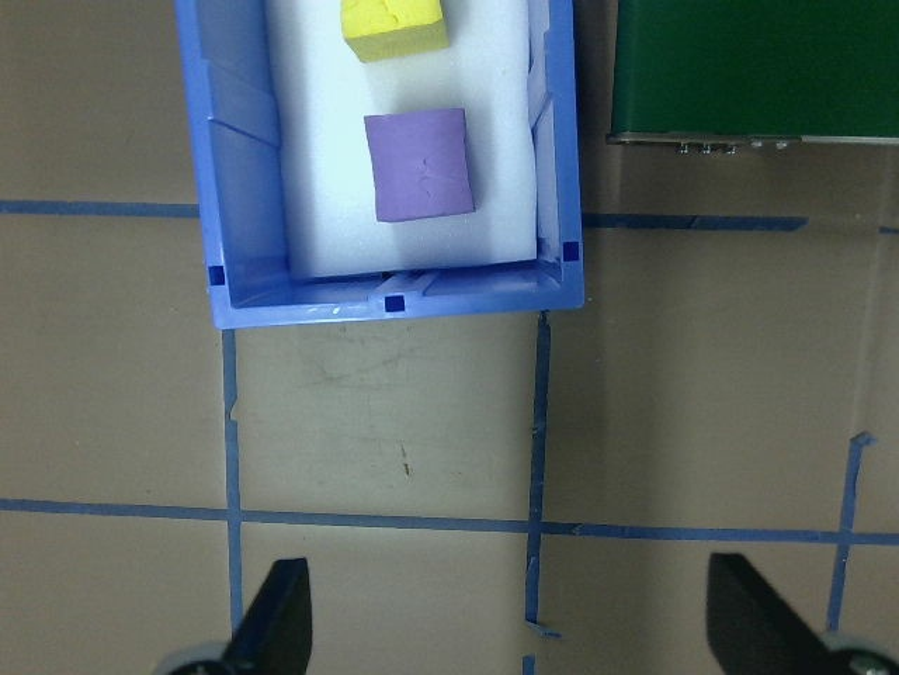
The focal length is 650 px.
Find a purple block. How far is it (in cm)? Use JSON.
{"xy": [419, 166], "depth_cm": 38.3}
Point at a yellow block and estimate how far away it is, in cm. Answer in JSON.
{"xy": [394, 24], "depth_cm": 37.2}
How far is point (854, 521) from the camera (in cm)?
50.2
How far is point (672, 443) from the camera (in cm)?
49.9
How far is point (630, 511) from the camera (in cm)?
51.0
